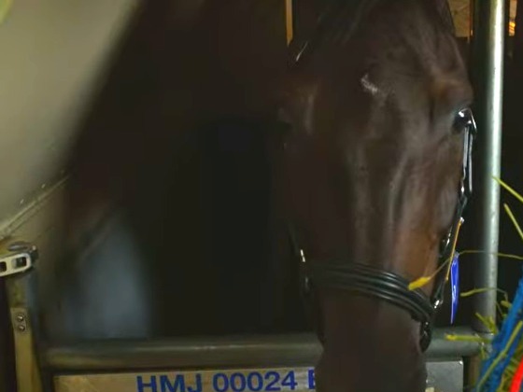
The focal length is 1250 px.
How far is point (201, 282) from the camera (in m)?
2.21
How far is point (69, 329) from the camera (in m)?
1.82
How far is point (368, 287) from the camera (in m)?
1.42
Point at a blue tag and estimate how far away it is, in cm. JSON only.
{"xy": [454, 286], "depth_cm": 166.0}
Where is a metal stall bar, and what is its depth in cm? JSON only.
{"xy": [217, 351], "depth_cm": 166.8}
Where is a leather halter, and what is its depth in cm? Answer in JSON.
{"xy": [389, 279], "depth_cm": 142.5}
